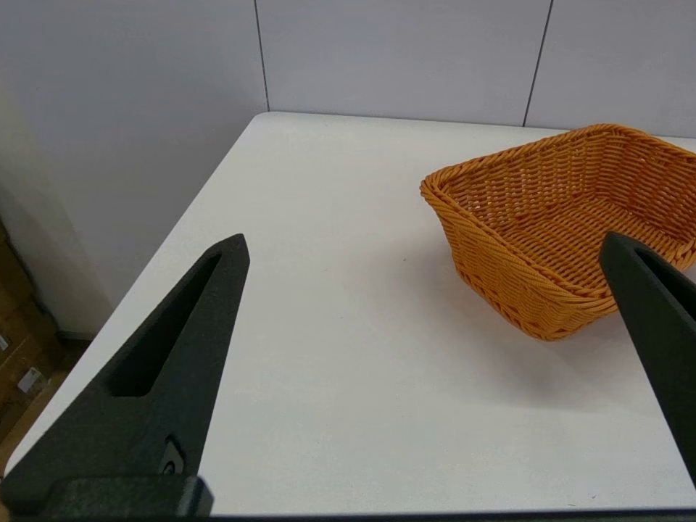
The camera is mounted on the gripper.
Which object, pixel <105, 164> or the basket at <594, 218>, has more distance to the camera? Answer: Pixel <105, 164>.
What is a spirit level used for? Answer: It is used to check whether a surface is perfectly horizontal or vertical.
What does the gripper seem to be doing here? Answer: It seems to be open and moving over the table near a basket, perhaps to pick it up or put something in it.
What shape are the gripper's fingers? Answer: They are long and tapered, narrowing towards the tips.
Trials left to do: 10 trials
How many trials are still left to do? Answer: 10 trials
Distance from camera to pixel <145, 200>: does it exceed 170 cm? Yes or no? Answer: No.
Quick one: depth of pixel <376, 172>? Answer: 56.6 cm.
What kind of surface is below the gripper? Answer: It is a plain white tabletop with a light grey panelled wall behind it.
